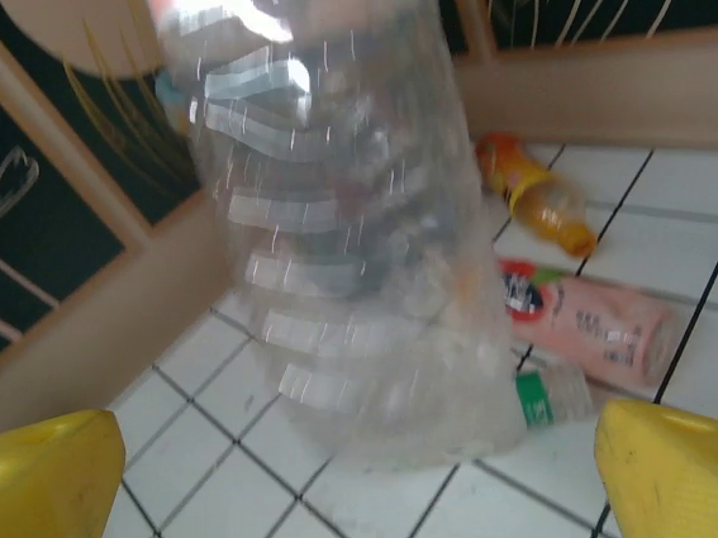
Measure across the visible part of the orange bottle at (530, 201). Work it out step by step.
Physical span ≈ 5.5 cm
Opposite edges: (517, 218), (554, 175)
Span in pixels = √((554 − 517)² + (218 − 175)²) = 57 px
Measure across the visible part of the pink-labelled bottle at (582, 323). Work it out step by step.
Physical span ≈ 6.0 cm
Opposite edges: (573, 360), (593, 283)
Span in pixels = √((593 − 573)² + (360 − 283)²) = 80 px
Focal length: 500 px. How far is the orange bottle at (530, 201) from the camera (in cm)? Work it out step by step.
Distance = focal length × physical span ÷ span in pixels = 500 × 5.5 ÷ 57 = 48.2 cm
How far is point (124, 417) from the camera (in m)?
0.582
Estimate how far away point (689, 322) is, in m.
0.386
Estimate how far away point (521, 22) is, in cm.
59.1
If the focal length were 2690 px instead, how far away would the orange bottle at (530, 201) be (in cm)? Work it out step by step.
Distance = focal length × physical span ÷ span in pixels = 2690 × 5.5 ÷ 57 = 259.6 cm
